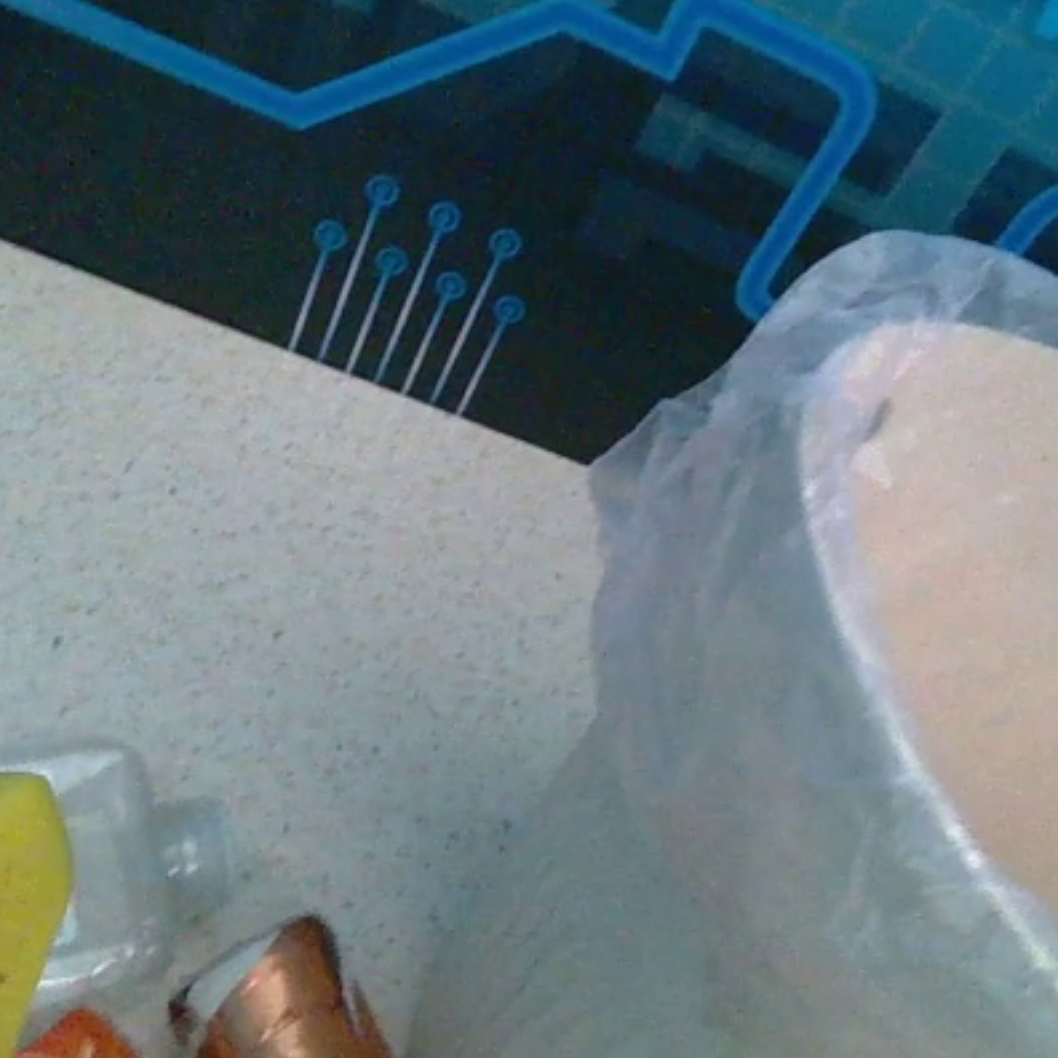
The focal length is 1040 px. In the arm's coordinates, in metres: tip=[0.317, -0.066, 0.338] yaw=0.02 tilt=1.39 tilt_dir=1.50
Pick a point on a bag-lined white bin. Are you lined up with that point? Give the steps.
Bag-lined white bin: at (949, 581)
Where the gripper would land if lowered vertically: below the picture
Gap right in the picture ≈ 0.202 m
Gap up in the picture ≈ 0.216 m
Picture right, in the arm's axes = (cos(yaw), sin(yaw)) = (cos(0.02), sin(0.02)) = (1.000, 0.020)
Picture up, in the arm's axes = (-sin(yaw), cos(yaw)) = (-0.020, 1.000)
Move = gap right · picture right + gap up · picture up = 0.202 · (1.000, 0.020) + 0.216 · (-0.020, 1.000) = (0.198, 0.220) m
New position = tip + move = (0.317, -0.066) + (0.198, 0.220) = (0.515, 0.154) m
Length of the move = √(0.198² + 0.220²) = 0.296 m
Lined up (within 0.02 m)? 0.296 ≥ 0.02, so no
